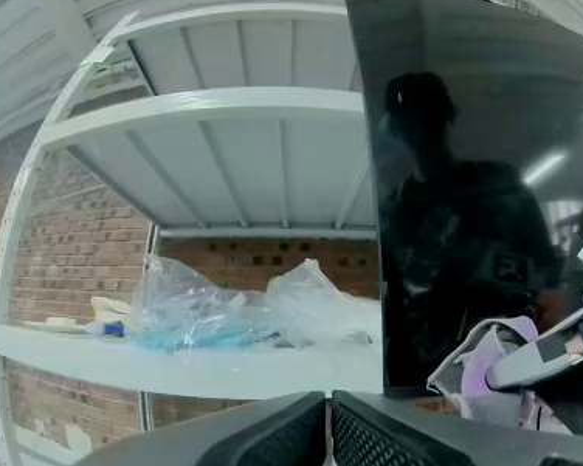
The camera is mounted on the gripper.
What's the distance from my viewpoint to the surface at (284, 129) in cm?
46.8
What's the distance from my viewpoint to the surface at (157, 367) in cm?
23.8
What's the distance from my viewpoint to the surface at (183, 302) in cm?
29.5
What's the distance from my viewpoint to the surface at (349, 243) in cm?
99.4
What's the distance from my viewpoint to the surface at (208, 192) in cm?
72.6
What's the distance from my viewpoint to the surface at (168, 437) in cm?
5.4
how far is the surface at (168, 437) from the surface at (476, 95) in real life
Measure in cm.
43.9
